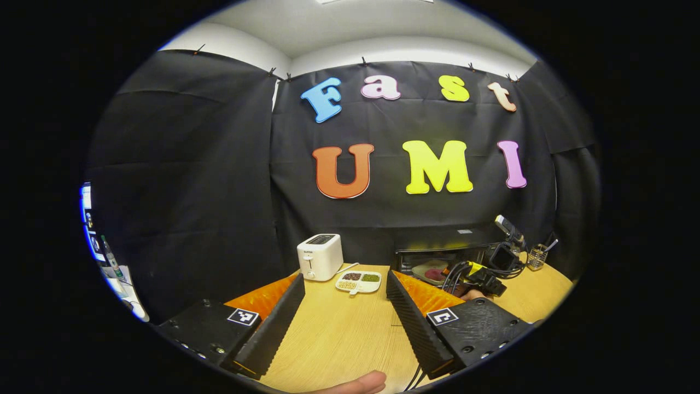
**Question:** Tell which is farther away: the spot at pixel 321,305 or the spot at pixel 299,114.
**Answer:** spot at pixel 299,114

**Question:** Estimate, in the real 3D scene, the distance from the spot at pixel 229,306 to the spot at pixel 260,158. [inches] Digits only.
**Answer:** 39.0

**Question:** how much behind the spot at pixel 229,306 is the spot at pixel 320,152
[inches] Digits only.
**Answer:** 34.0

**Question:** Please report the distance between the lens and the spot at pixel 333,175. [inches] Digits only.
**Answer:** 36.1

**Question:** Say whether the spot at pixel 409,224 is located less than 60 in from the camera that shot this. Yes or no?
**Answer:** yes

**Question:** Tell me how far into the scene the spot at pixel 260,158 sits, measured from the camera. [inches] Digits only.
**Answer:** 34.9

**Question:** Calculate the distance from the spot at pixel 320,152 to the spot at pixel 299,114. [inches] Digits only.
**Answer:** 13.7

